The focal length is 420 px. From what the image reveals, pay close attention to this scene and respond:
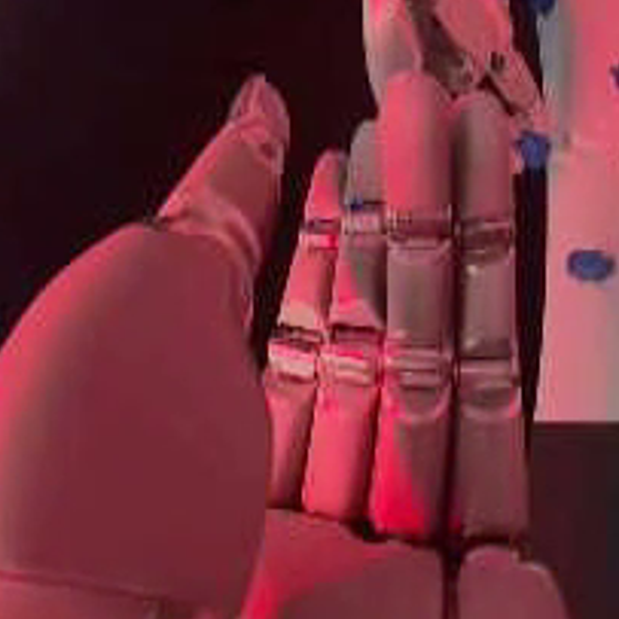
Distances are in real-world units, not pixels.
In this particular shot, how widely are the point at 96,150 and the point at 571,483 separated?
0.831 meters

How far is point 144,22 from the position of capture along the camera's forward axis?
0.754 metres

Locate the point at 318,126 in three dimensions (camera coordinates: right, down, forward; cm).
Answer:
(2.0, -24.0, 65.6)

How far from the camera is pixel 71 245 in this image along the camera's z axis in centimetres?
68.4

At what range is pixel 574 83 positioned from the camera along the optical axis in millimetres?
264

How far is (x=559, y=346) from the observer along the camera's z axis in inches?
10.64

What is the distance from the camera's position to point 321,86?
2.186 feet

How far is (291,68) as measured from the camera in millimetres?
680

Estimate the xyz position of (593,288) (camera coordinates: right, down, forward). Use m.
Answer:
(0.181, -0.007, 0.233)

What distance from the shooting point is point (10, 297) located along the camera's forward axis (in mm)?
689

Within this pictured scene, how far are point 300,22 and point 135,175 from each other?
15.14 inches

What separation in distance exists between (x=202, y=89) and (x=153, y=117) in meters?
0.104

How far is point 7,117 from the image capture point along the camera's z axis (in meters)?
0.779

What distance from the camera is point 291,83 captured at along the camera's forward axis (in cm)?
67.7

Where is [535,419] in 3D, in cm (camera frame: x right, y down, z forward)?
(17.2, 6.7, 29.0)

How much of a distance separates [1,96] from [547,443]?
1201 millimetres

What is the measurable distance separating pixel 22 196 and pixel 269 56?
1.890ft
